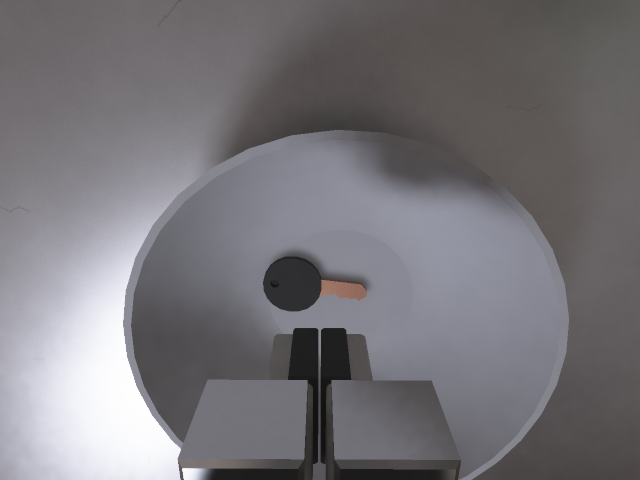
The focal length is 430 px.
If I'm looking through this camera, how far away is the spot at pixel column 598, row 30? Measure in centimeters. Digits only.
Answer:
16.2
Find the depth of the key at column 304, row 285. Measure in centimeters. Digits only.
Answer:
19.5
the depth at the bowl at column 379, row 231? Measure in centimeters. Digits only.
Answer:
18.8
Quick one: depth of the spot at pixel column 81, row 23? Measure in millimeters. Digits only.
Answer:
168
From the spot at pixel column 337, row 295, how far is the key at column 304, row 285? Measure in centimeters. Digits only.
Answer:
1.6
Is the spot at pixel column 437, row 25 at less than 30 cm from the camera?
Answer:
Yes
